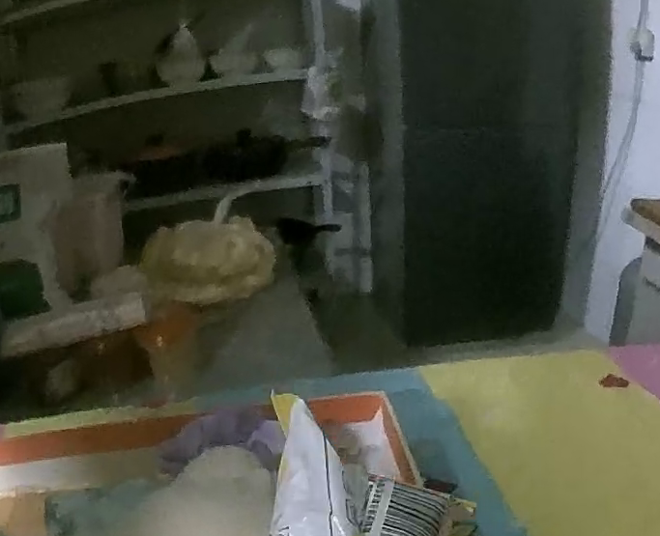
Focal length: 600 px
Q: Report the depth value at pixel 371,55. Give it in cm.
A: About 192.2 centimeters.
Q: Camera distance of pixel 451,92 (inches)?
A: About 66.7 inches.
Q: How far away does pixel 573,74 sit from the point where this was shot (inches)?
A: About 69.0 inches.
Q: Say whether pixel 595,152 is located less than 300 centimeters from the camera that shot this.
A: Yep.
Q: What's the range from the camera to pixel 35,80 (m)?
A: About 1.643 meters.
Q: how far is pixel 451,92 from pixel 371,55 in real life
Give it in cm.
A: About 36.6 centimeters.
